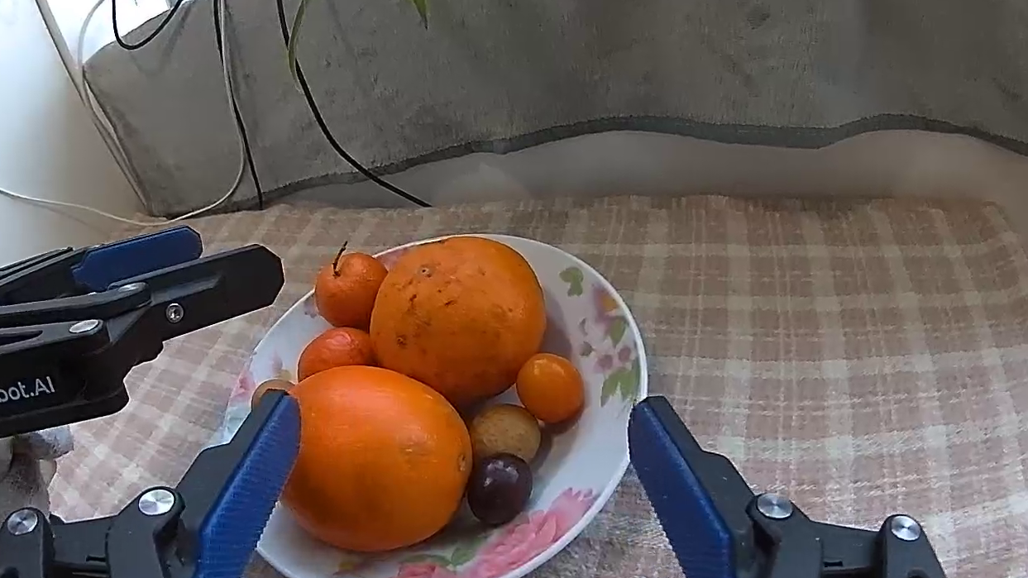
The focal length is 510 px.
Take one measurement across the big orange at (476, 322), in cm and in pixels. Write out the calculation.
True size ~ 6.7 cm
Edges: (387, 275), (535, 354)
Size in pixels = sqrt((535 - 387)**2 + (354 - 275)**2) = 168 px
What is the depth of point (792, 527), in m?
0.06
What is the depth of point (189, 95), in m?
0.38
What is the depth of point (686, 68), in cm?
23.8
